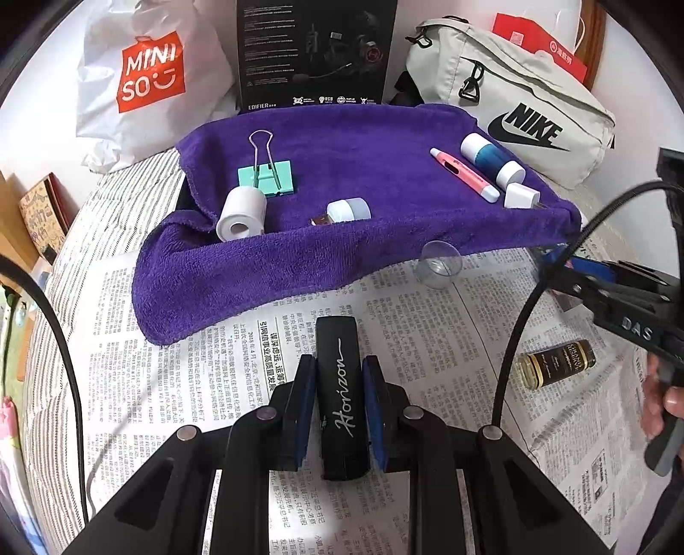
In the real scene, the green binder clip at (267, 179) and the black case marked Horizon at (342, 384) are separated by 156 mm, point to point.
Along the camera's viewing axis, the black case marked Horizon at (342, 384) is 110 mm out.
Straight-line distance, the newspaper at (180, 363) to the small dark bottle at (556, 363): 224 mm.
Comparing how far the green binder clip at (267, 179) and the small white USB light at (346, 210) are from the camera, the farther is the green binder clip.
The small white USB light at (346, 210) and the white roll at (240, 209) are 63 mm apart.
The small dark bottle at (556, 363) sits 120 mm from the camera.
